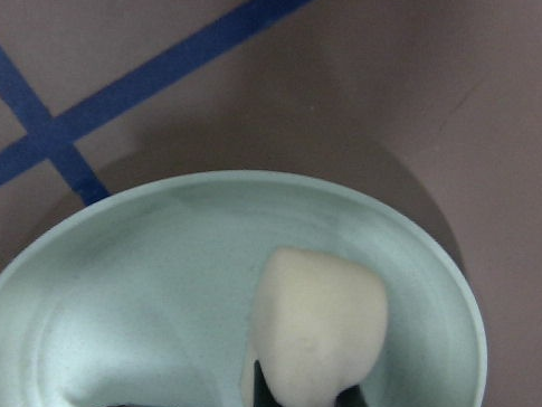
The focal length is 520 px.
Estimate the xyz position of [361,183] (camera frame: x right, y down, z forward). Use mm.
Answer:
(33, -7, 189)

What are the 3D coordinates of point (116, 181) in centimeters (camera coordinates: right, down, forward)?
(-5.2, -0.7, 17.5)

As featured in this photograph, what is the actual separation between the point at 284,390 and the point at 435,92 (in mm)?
111

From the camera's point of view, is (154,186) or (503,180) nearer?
(154,186)

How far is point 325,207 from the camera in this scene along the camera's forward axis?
17.7cm

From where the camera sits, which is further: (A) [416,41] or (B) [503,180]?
(B) [503,180]

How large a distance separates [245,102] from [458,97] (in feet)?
0.246

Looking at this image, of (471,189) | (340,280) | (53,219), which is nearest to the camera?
(340,280)

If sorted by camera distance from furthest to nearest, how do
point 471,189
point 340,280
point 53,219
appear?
point 471,189
point 53,219
point 340,280

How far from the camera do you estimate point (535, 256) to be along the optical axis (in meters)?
0.214

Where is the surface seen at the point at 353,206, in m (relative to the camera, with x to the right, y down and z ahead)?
(0.027, 0.001, 0.171)

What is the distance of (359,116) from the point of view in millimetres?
179

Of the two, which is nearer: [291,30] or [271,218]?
[291,30]

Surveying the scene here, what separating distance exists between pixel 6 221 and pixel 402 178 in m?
0.141

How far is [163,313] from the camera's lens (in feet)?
0.640

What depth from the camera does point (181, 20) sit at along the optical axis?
0.158m

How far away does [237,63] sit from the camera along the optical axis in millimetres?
166

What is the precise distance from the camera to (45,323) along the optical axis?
187 mm

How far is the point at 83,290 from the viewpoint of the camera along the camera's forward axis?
7.29 inches

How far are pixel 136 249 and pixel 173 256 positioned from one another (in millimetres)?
13

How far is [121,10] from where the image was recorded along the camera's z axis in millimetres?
155

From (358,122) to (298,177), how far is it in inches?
1.40

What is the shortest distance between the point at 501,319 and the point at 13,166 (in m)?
0.203
